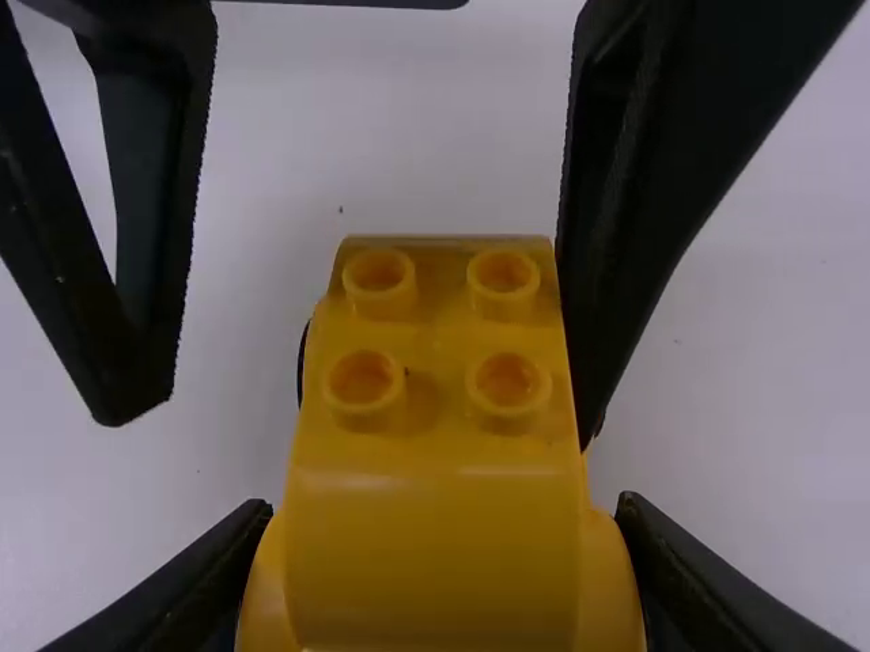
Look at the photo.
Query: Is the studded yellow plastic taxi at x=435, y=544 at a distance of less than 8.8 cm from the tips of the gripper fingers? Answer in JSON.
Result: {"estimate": true}
